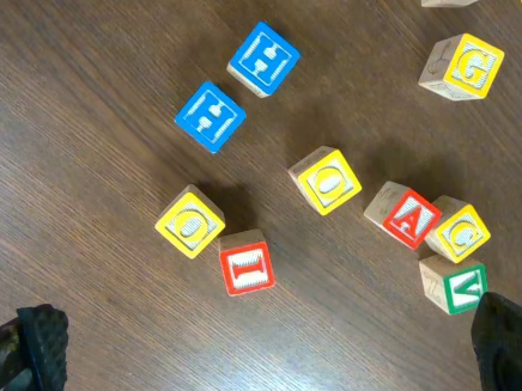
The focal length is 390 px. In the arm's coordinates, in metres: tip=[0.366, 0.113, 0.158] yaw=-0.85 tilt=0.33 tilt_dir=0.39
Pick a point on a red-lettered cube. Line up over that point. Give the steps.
Red-lettered cube: pixel (246, 257)
Going straight down, the gripper lands at: (227, 202)
Gap right in the picture ≈ 0.010 m
Gap up in the picture ≈ -0.029 m
Picture right, in the arm's axes = (cos(yaw), sin(yaw)) = (cos(-0.85), sin(-0.85)) = (0.660, -0.751)
Picture up, in the arm's axes = (-sin(yaw), cos(yaw)) = (0.751, 0.660)
Move = gap right × picture right + gap up × picture up = 0.010 × (0.660, -0.751) + (-0.029) × (0.751, 0.660) = (-0.015, -0.027) m
Goal = tip + move = (0.366, 0.113) + (-0.015, -0.027) = (0.351, 0.086) m
Distance to move = √((-0.015)² + (-0.027)²) = 0.031 m
Lined up before the move (within 0.02 m)? 0.031 ≥ 0.02, so no
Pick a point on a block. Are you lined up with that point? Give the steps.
Block: pixel (192, 221)
Going straight down, the gripper lands at: (227, 202)
Gap right in the picture ≈ -0.022 m
Gap up in the picture ≈ -0.006 m
Picture right, in the arm's axes = (cos(yaw), sin(yaw)) = (cos(-0.85), sin(-0.85)) = (0.660, -0.751)
Picture up, in the arm's axes = (-sin(yaw), cos(yaw)) = (0.751, 0.660)
Move = gap right × picture right + gap up × picture up = -0.022 × (0.660, -0.751) + (-0.006) × (0.751, 0.660) = (-0.019, 0.013) m
Goal = tip + move = (0.366, 0.113) + (-0.019, 0.013) = (0.347, 0.126) m
Distance to move = √((-0.019)² + 0.013²) = 0.023 m
Lined up (within 0.02 m)? 0.023 ≥ 0.02, so no
